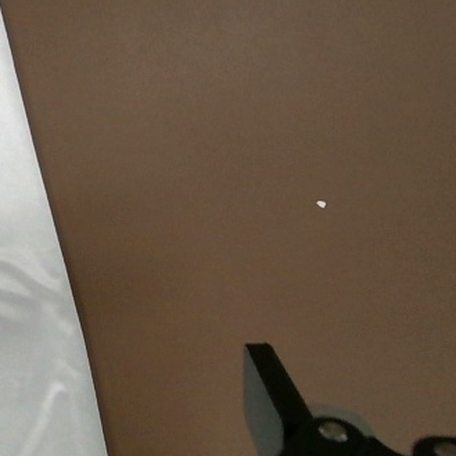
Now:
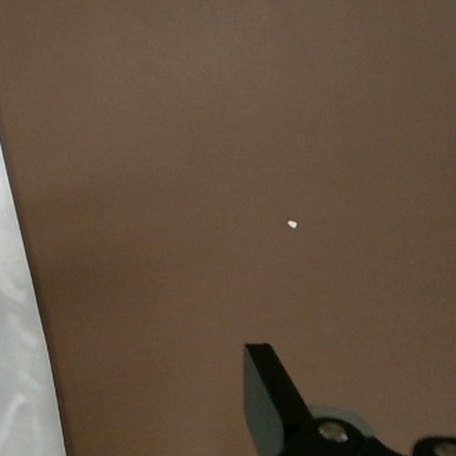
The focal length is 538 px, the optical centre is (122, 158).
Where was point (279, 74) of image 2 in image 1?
[304, 56]
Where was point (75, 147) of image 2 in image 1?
[105, 135]
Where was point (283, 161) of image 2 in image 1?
[311, 142]
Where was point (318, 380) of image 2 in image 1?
[352, 358]
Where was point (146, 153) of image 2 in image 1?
[175, 138]
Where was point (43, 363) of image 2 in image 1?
[80, 351]
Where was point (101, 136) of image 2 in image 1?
[131, 123]
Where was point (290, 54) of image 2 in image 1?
[314, 36]
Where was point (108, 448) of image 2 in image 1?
[146, 433]
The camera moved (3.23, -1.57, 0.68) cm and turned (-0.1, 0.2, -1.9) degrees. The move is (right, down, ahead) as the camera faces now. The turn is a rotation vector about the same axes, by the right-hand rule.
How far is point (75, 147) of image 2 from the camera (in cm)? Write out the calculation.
Match in image 1: (105, 135)
Lens distortion: small
Without the rotation = (105, 135) rotated by (0.1, -0.2, 1.9) degrees = (104, 133)
Parallax in x = 104 - 75 = 29 px
Pixels from centre = 104 - 122 = -18 px
Depth = (focal length * move right - pixels from centre * move ahead) / parallax = (538 * 3.23 - (-18) * 0.68) / 29 = (1737.74 - (-12.24)) / 29 = 1749.98 / 29 = 60.3 cm
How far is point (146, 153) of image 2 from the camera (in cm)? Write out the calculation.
Match in image 1: (175, 138)
Lens distortion: small
Without the rotation = (175, 138) rotated by (0.1, -0.2, 1.9) degrees = (174, 139)
Parallax in x = 174 - 146 = 28 px
Pixels from centre = 174 - 122 = 52 px
Depth = (focal length * move right - pixels from centre * move ahead) / parallax = (538 * 3.23 - 52 * 0.68) / 28 = (1737.74 - 35.36) / 28 = 1702.38 / 28 = 60.8 cm
